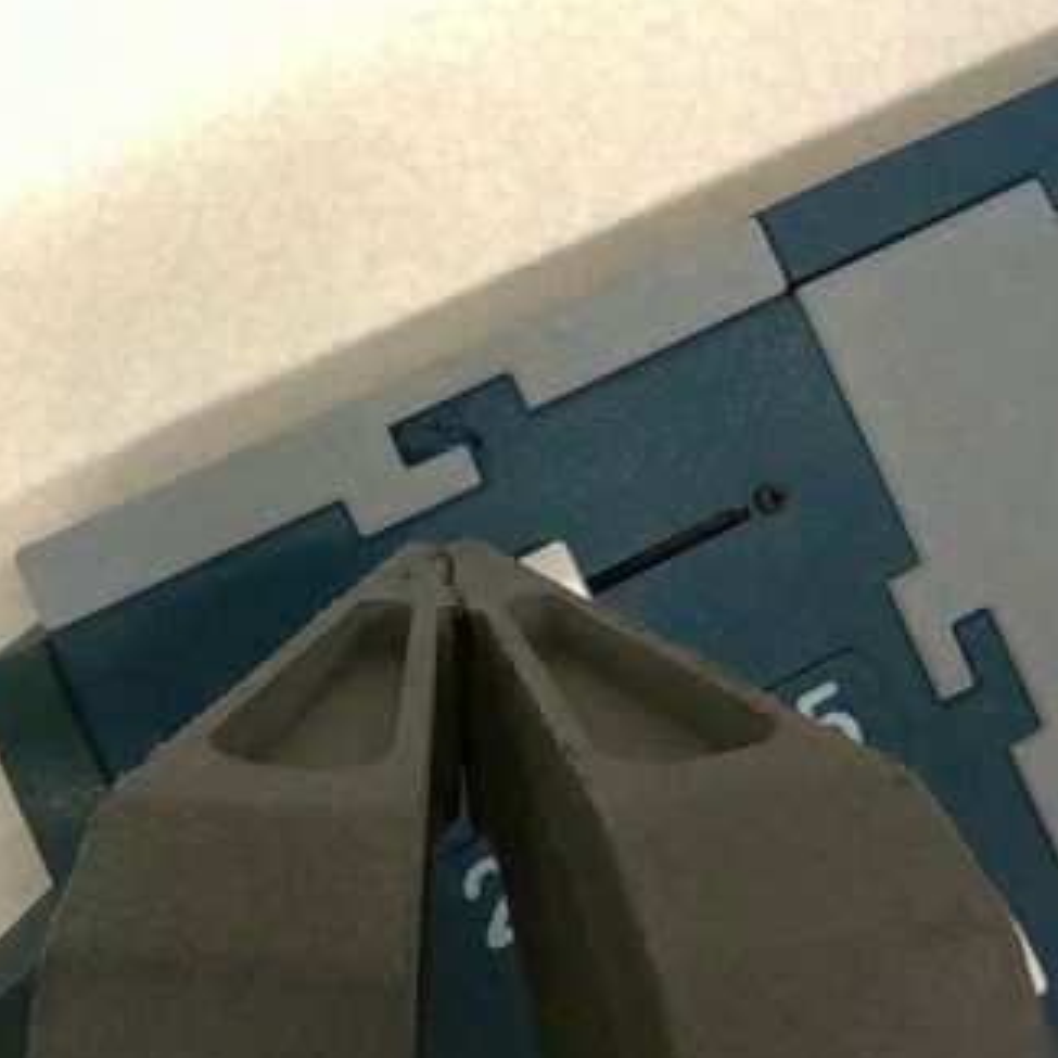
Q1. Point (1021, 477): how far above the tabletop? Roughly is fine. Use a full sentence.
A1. Measured up from the tabletop, point (1021, 477) is at 85 millimeters.

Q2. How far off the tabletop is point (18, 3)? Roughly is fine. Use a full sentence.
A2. Point (18, 3) is 0 millimeters above the tabletop.

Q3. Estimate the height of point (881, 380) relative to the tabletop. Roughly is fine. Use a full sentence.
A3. Measured up from the tabletop, point (881, 380) is at 86 millimeters.

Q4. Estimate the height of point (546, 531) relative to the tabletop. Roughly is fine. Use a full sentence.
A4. Relative to the tabletop, the height of point (546, 531) is 86 millimeters.

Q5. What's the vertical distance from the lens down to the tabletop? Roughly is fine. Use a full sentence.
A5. The lens's height over the tabletop is 251 millimeters.

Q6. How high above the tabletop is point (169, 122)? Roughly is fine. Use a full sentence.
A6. Measured up from the tabletop, point (169, 122) is at 0 millimeters.

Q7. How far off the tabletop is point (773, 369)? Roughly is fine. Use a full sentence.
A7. Relative to the tabletop, the height of point (773, 369) is 86 millimeters.

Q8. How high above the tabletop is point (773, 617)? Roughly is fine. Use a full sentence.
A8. Relative to the tabletop, the height of point (773, 617) is 86 millimeters.

